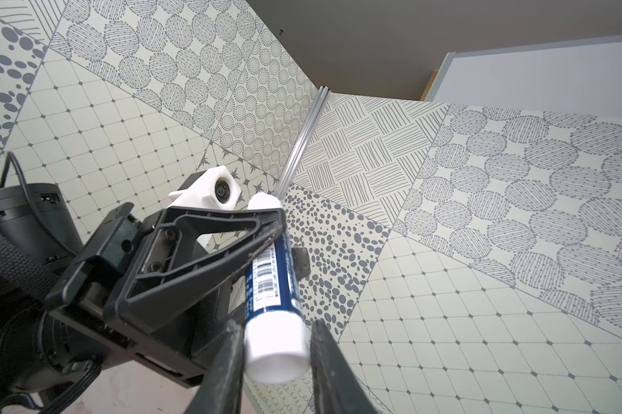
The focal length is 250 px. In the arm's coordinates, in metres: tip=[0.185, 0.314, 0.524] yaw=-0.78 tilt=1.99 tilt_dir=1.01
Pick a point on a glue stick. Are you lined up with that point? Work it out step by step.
Glue stick: at (276, 334)
Going straight down, the gripper lands at: (276, 335)
Gap right in the image ≈ -0.001 m
Gap up in the image ≈ -0.006 m
Image right, in the arm's axes = (cos(yaw), sin(yaw)) = (cos(-0.78), sin(-0.78)) = (0.711, -0.703)
Image up, in the arm's axes = (-sin(yaw), cos(yaw)) = (0.703, 0.711)
Move = gap right × image right + gap up × image up = -0.001 × (0.711, -0.703) + (-0.006) × (0.703, 0.711) = (-0.005, -0.004) m
Goal = tip + move = (0.185, 0.314) + (-0.005, -0.004) = (0.180, 0.310) m
Distance to move = √((-0.005)² + (-0.004)²) = 0.006 m
Lined up (within 0.02 m)? 0.006 < 0.02, so yes
